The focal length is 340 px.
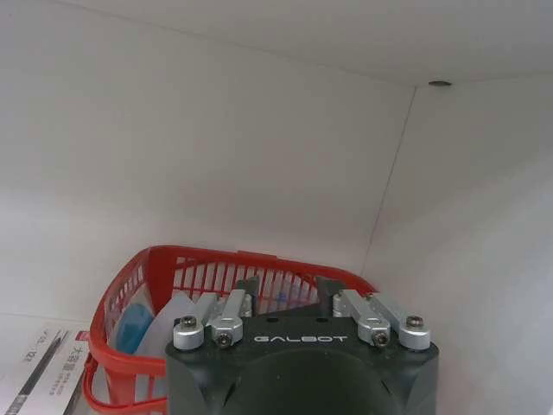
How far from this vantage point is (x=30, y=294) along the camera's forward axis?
0.37 metres

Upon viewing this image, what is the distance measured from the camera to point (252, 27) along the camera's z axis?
0.792 feet

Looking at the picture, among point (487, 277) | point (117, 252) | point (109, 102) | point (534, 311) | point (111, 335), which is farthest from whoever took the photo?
point (117, 252)

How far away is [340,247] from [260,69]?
0.21 metres

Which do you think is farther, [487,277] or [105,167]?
[105,167]

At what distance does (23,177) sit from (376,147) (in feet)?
1.20

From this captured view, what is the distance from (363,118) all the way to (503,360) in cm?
24.7

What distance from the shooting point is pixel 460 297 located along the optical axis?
245 millimetres

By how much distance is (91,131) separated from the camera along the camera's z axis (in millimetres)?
329

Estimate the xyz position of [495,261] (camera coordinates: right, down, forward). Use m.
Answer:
(0.146, 0.034, 0.219)

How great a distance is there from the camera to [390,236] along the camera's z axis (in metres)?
0.35

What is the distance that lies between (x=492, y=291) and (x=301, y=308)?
20.1cm

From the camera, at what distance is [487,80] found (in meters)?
0.25

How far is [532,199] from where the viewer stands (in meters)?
0.20

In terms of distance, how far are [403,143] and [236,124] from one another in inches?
7.02

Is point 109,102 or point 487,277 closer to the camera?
point 487,277

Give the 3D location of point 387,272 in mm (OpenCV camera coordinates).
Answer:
(119, 65, 350)

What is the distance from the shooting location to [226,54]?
0.32m

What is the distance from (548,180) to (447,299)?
11.0cm

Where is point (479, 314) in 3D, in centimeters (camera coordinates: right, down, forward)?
(13.9, 7.0, 22.5)

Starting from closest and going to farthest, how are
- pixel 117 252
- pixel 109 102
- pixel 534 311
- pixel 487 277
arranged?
pixel 534 311 < pixel 487 277 < pixel 109 102 < pixel 117 252

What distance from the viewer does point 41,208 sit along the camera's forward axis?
34.5cm

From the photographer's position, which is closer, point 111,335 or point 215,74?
point 111,335
